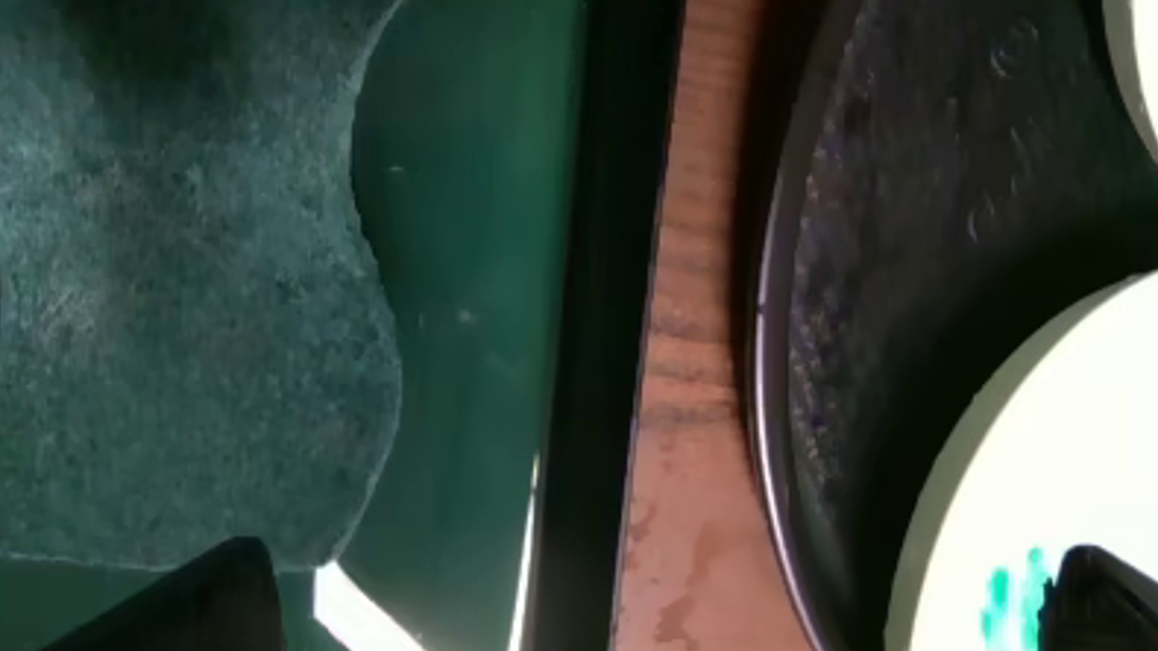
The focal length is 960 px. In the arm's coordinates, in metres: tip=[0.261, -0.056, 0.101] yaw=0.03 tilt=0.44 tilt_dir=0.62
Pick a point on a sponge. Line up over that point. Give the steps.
Sponge: pixel (159, 195)
Going straight down, the gripper lands at: (469, 317)
Error right in the picture ≈ -0.050 m
Error up in the picture ≈ 0.031 m
Picture right, in the arm's axes = (cos(yaw), sin(yaw)) = (cos(0.03), sin(0.03)) = (1.000, 0.030)
Picture up, in the arm's axes = (-sin(yaw), cos(yaw)) = (-0.030, 1.000)
Move = error right × picture right + error up × picture up = -0.050 × (1.000, 0.030) + 0.031 × (-0.030, 1.000) = (-0.051, 0.029) m
Goal = tip + move = (0.261, -0.056) + (-0.051, 0.029) = (0.210, -0.027) m
Distance to move = √((-0.051)² + 0.029²) = 0.059 m
Lined up already (within 0.02 m)? 0.059 ≥ 0.02, so no
